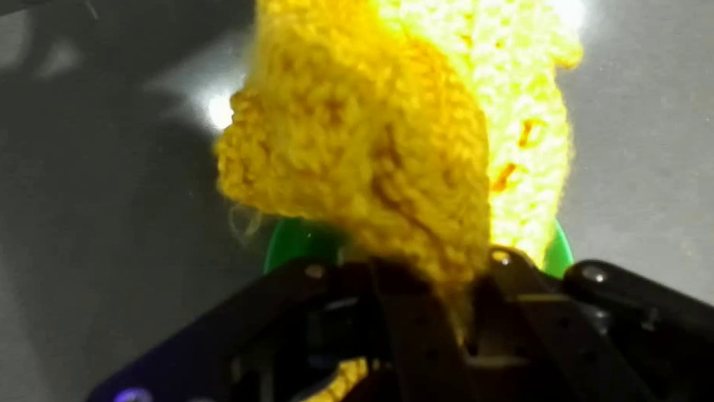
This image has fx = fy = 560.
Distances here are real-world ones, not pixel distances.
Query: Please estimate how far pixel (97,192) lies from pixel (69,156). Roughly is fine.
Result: 0.02 m
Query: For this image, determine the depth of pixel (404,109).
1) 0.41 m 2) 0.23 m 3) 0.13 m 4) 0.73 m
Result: 3
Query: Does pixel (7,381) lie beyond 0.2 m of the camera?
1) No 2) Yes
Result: 2
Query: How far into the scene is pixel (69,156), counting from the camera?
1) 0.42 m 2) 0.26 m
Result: 2
